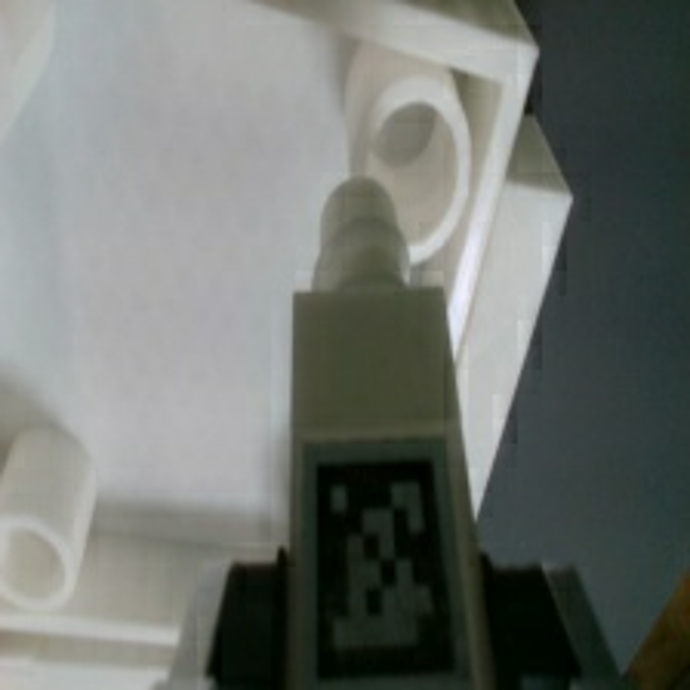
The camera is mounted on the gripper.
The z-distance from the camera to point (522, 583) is eight centimetres.
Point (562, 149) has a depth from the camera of sixteen centimetres.
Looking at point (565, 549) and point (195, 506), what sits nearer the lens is point (195, 506).
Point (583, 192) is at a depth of seventeen centimetres.
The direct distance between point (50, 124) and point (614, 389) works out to twenty-two centimetres.
